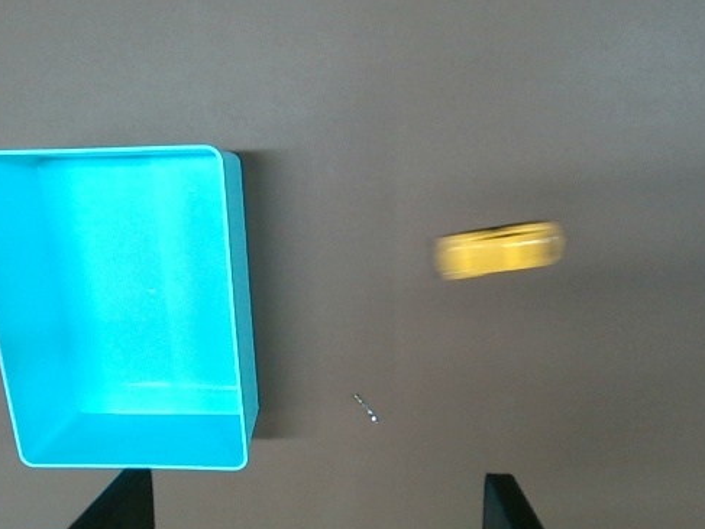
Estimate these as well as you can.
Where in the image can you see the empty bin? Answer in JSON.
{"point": [242, 289]}
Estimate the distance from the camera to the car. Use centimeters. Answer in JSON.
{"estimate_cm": 55.2}
